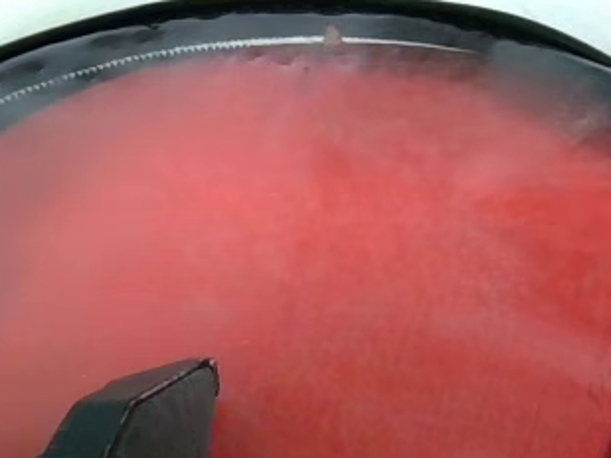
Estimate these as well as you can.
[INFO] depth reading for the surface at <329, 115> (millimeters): 151
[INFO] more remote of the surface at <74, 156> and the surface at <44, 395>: surface at <74, 156>
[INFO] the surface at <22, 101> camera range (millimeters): 164
